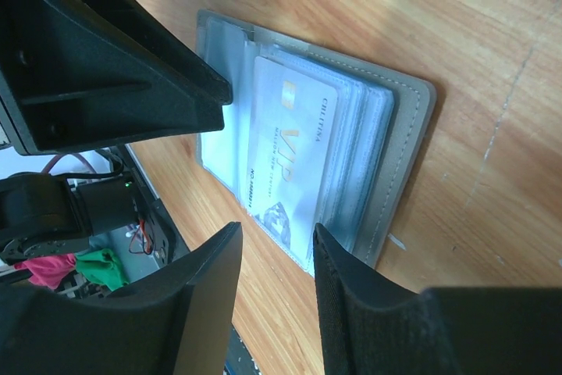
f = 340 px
Input: lateral delta fingertips to the card holder seen at <232, 41>
A) 2.4 cm right B) 2.4 cm left
Output: B) 2.4 cm left
Input: Need depth of the card holder seen at <232, 41> from the camera.
A) 11.6 cm B) 17.8 cm C) 7.6 cm
Output: B) 17.8 cm
